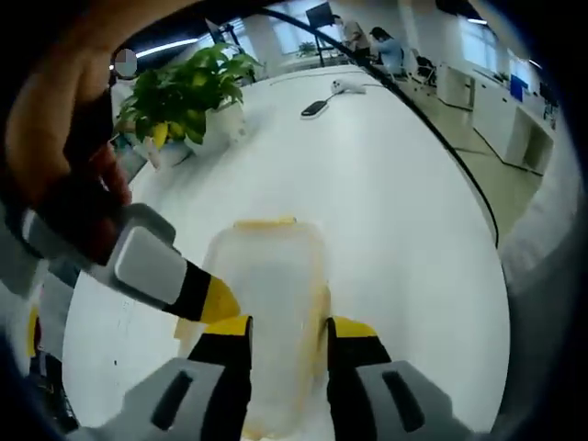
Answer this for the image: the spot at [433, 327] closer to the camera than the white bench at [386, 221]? yes
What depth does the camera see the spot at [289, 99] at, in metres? 0.644
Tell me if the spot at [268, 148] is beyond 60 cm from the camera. no
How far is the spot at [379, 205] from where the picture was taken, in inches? 9.4
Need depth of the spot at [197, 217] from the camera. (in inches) 13.1
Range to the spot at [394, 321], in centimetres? 15.3
